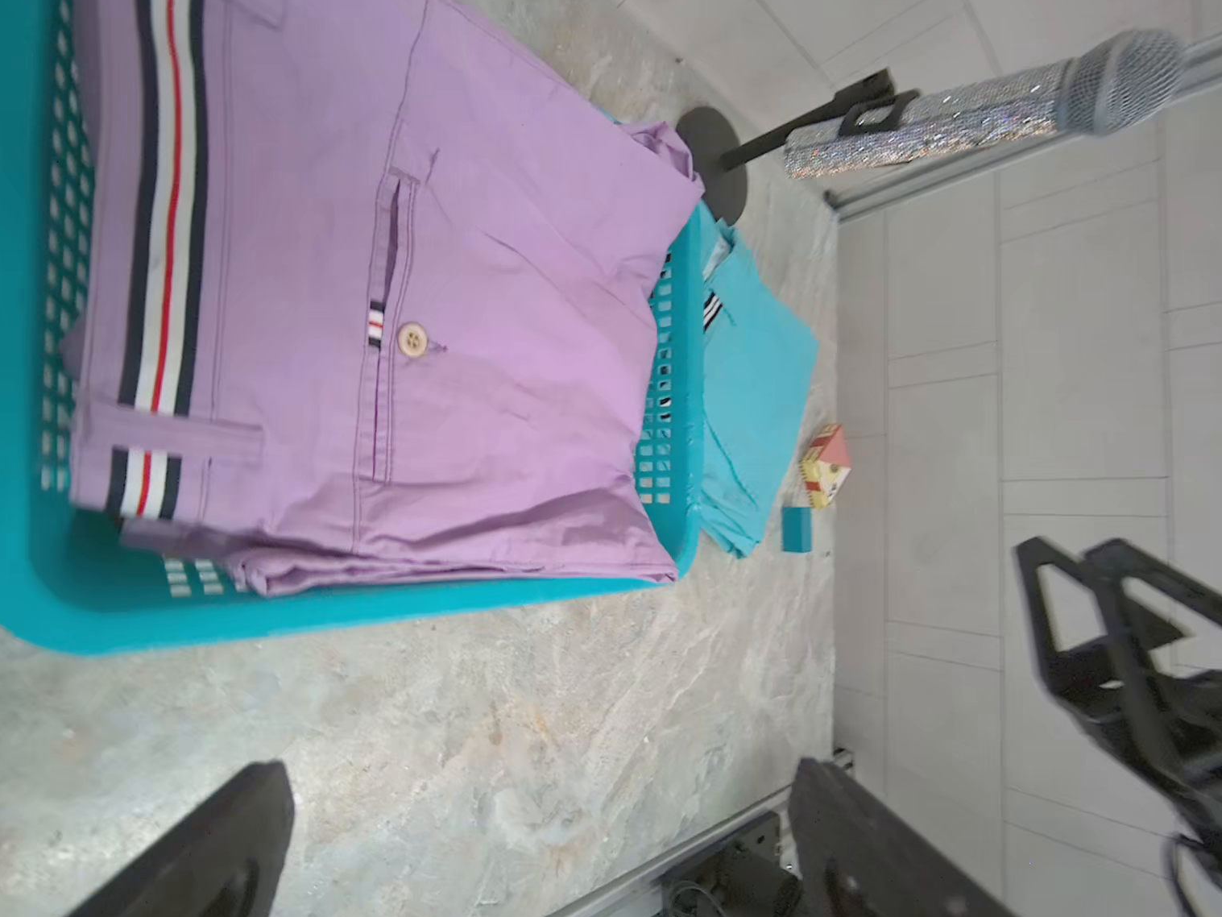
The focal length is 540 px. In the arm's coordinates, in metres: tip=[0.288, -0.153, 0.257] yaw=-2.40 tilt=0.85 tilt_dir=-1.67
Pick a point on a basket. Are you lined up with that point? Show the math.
Basket: at (84, 595)
Going straight down, the gripper lands at: (309, 612)
Offset right in the picture ~ -0.066 m
Offset up in the picture ~ 0.013 m
Picture right, in the arm's axes = (cos(yaw), sin(yaw)) = (cos(-2.40), sin(-2.40)) = (-0.737, -0.675)
Picture up, in the arm's axes = (-sin(yaw), cos(yaw)) = (0.675, -0.737)
Move = offset right * picture right + offset up * picture up = -0.066 * (-0.737, -0.675) + 0.013 * (0.675, -0.737) = (0.057, 0.035) m
Goal = tip + move = (0.288, -0.153) + (0.057, 0.035) = (0.345, -0.118) m
Length of the move = sqrt(0.057**2 + 0.035**2) = 0.067 m
Lined up (within 0.02 m)? 0.067 >= 0.02, so no
